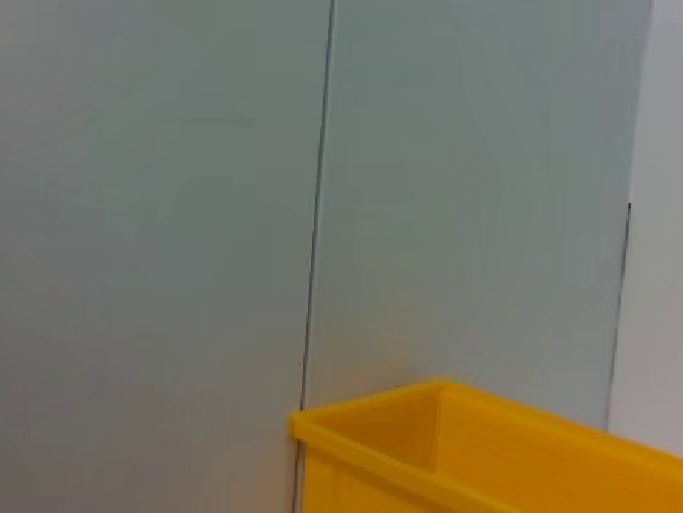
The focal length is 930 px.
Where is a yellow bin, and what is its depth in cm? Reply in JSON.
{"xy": [503, 469], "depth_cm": 55.7}
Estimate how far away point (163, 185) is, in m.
0.427
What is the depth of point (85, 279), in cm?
40.3
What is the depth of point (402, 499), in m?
0.454
